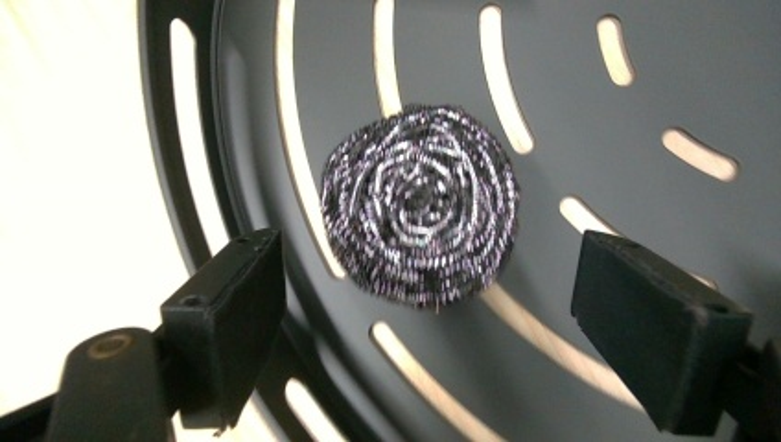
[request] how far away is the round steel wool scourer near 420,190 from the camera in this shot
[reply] 10.7 cm
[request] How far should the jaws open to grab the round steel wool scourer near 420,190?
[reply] 5.4 cm
